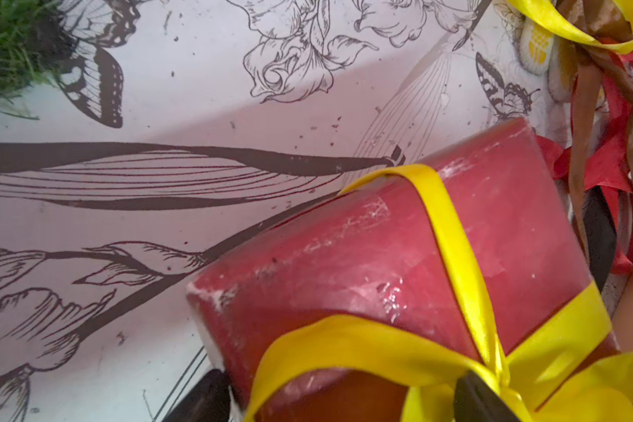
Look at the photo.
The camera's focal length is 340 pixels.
Prompt: Would the tied yellow satin ribbon bow near (577, 410) get closer to the centre if the camera's view shifted right?
Response: yes

Prompt: After a pan to centre the tied yellow satin ribbon bow near (577, 410) that goes twice as far as needed, on which side of centre does the tied yellow satin ribbon bow near (577, 410) end up, left or right?
Response: left

